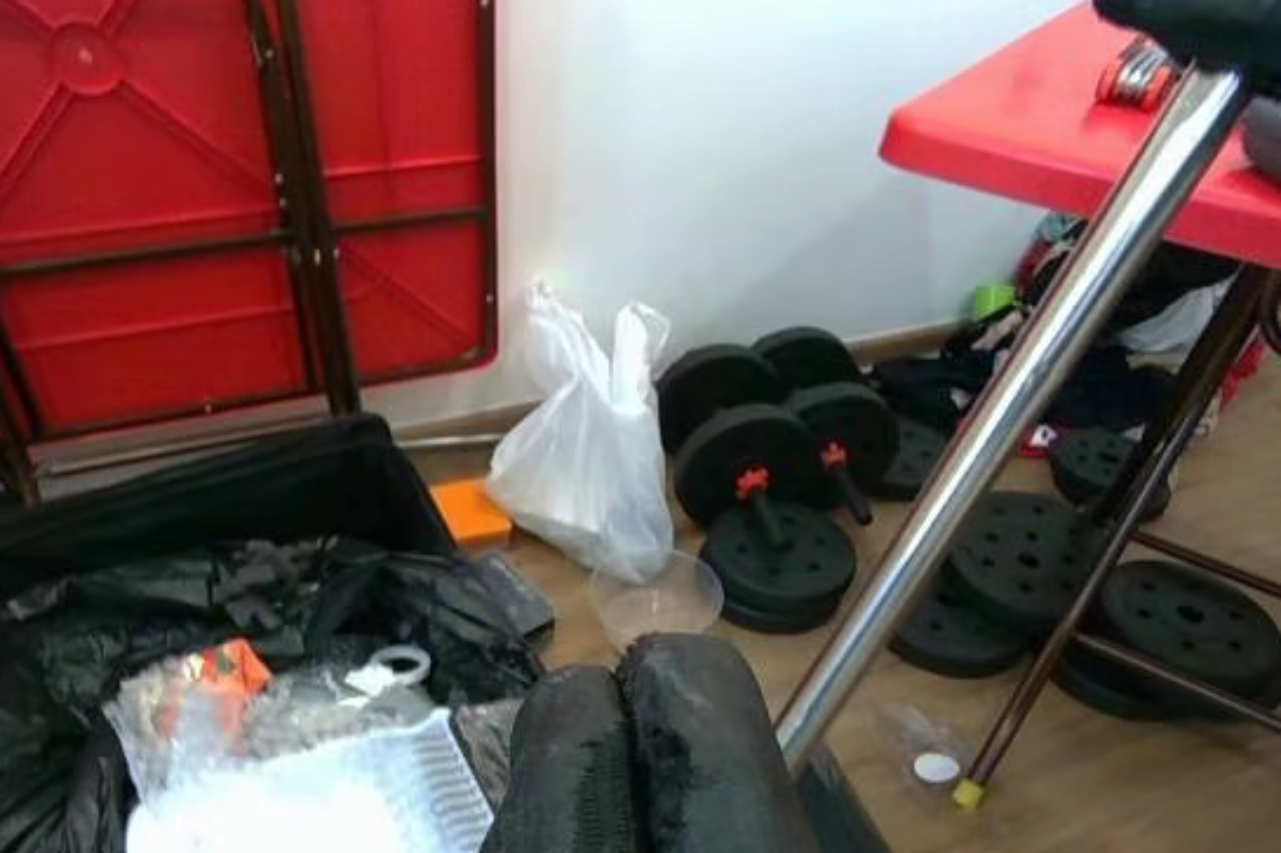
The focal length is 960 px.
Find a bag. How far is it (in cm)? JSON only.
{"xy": [579, 471], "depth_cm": 131.5}
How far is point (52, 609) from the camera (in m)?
0.942
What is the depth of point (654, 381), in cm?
151.0
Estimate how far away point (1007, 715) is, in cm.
108.6
